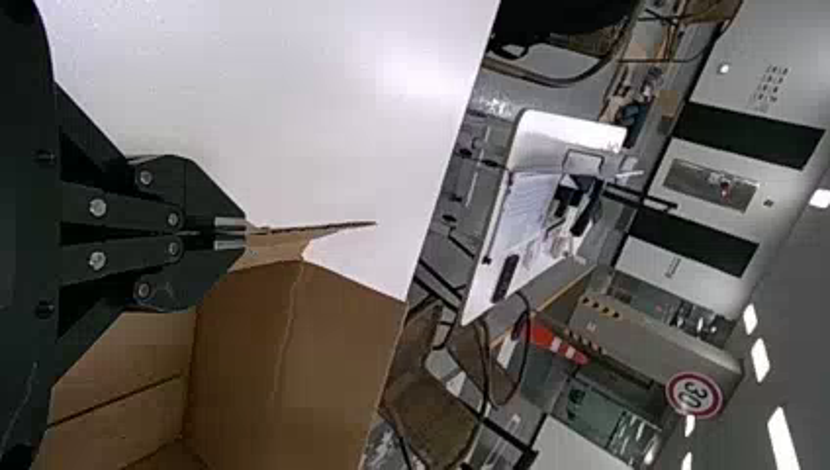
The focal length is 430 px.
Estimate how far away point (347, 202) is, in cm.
42.6
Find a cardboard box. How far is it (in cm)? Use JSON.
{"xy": [298, 329], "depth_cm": 26.6}
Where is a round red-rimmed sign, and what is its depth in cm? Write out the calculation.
Pixel: (693, 390)
Endpoints: (693, 373), (693, 414)
Size in the image = 414 − 373 = 41 px
True size ≈ 41.1 cm
Distance from the camera = focal length × true size / size in the image = 430 × 41.1 / 41 = 431.0 cm
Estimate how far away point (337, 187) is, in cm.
40.5
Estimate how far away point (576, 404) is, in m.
8.49
